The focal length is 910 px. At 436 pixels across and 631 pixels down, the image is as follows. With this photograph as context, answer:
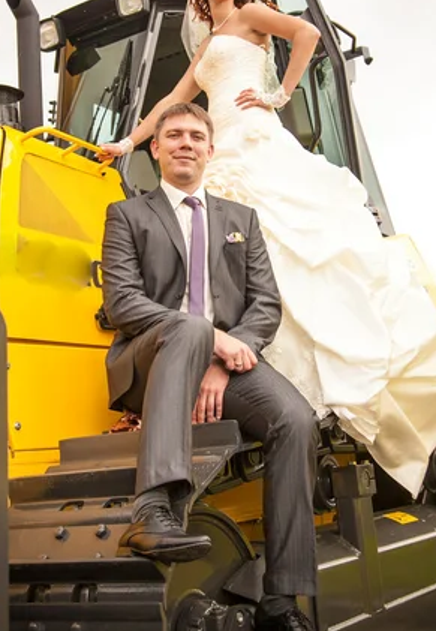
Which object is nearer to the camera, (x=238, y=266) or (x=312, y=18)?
(x=238, y=266)

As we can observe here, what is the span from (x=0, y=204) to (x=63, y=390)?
2.07 ft

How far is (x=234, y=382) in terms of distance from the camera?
267 centimetres

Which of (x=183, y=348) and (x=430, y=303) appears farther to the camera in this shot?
(x=430, y=303)

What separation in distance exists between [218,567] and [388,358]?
0.96m

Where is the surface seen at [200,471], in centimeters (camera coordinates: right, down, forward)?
(-5, 39, 233)

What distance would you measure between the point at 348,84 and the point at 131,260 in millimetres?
1782

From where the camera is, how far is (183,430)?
2.27 metres

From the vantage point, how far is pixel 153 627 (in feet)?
6.84

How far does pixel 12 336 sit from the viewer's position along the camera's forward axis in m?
2.83

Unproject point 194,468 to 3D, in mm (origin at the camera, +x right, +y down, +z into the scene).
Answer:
(-62, 391, 2353)

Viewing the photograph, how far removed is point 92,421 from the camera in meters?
3.06

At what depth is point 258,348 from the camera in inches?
109

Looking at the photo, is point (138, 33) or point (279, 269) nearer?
point (279, 269)

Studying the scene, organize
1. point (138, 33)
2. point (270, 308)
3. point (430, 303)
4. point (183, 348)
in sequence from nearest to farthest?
point (183, 348) → point (270, 308) → point (430, 303) → point (138, 33)

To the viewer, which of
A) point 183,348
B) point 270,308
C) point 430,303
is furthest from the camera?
point 430,303

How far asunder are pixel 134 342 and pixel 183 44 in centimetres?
226

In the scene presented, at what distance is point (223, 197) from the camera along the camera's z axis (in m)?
3.29

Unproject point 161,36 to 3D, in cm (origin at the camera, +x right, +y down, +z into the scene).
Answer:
(-28, -136, 437)

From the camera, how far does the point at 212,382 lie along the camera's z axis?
2.64 meters

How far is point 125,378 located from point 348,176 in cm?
135

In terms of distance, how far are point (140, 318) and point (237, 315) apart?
0.39 metres

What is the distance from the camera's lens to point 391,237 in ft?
13.2
